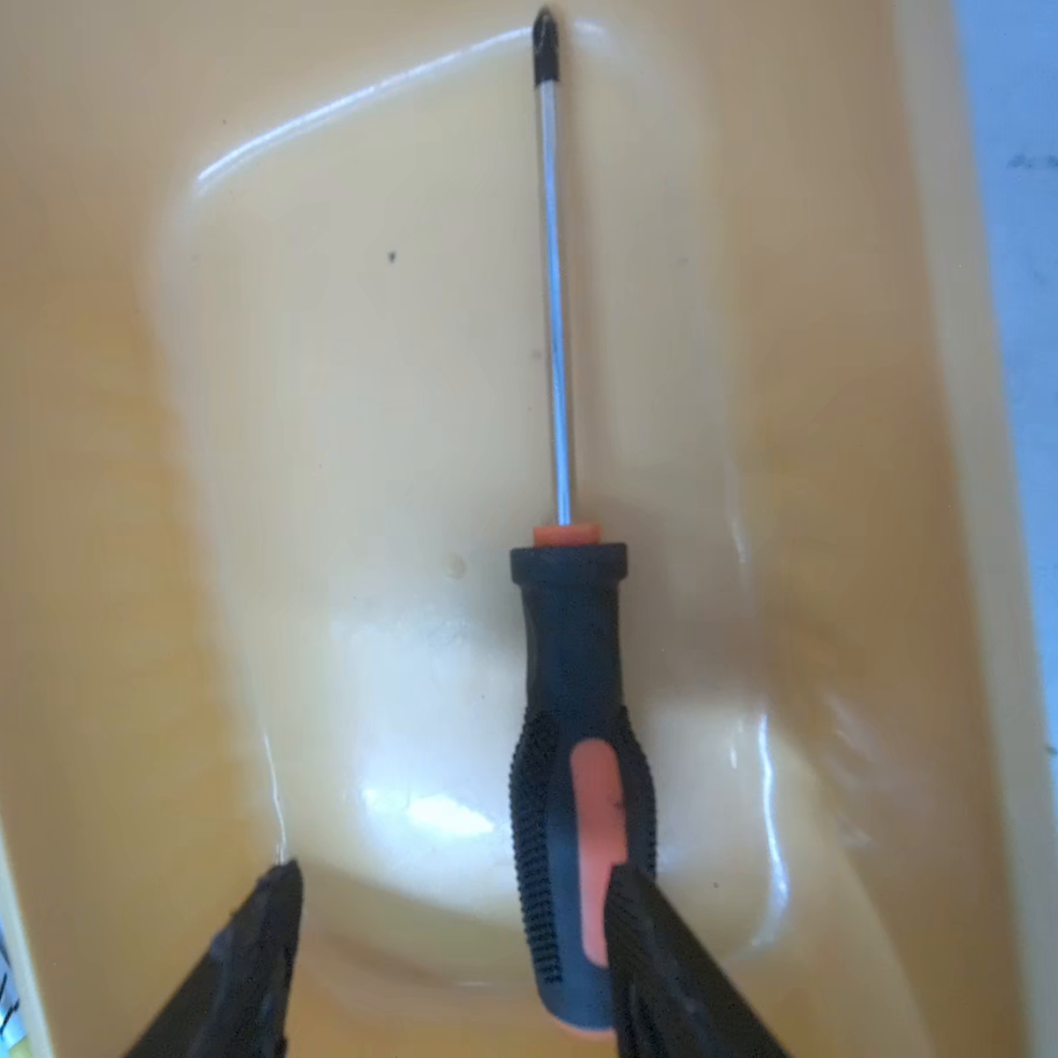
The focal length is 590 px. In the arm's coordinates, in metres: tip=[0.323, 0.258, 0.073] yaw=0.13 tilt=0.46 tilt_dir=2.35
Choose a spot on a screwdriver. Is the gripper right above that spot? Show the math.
Screwdriver: pixel (584, 817)
Where the gripper would land: (499, 778)
Error right in the picture ≈ 0.019 m
Error up in the picture ≈ -0.001 m
Picture right, in the arm's axes = (cos(yaw), sin(yaw)) = (cos(0.13), sin(0.13)) = (0.992, 0.130)
Picture up, in the arm's axes = (-sin(yaw), cos(yaw)) = (-0.130, 0.992)
Move = error right × picture right + error up × picture up = 0.019 × (0.992, 0.130) + (-0.001) × (-0.130, 0.992) = (0.019, 0.001) m
Goal = tip + move = (0.323, 0.258) + (0.019, 0.001) = (0.342, 0.259) m
Distance to move = √(0.019² + 0.001²) = 0.019 m
Lined up (within 0.02 m)? 0.019 < 0.02, so yes
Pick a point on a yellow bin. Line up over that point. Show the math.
Yellow bin: pixel (197, 218)
Where the gripper would land: (499, 778)
Error right in the picture ≈ -0.085 m
Error up in the picture ≈ 0.125 m
Picture right, in the arm's axes = (cos(yaw), sin(yaw)) = (cos(0.13), sin(0.13)) = (0.992, 0.130)
Picture up, in the arm's axes = (-sin(yaw), cos(yaw)) = (-0.130, 0.992)
Move = error right × picture right + error up × picture up = -0.085 × (0.992, 0.130) + 0.125 × (-0.130, 0.992) = (-0.101, 0.113) m
Goal = tip + move = (0.323, 0.258) + (-0.101, 0.113) = (0.222, 0.371) m
Distance to move = √((-0.101)² + 0.113²) = 0.152 m
Lined up to begin with (within 0.02 m)? 0.152 ≥ 0.02, so no
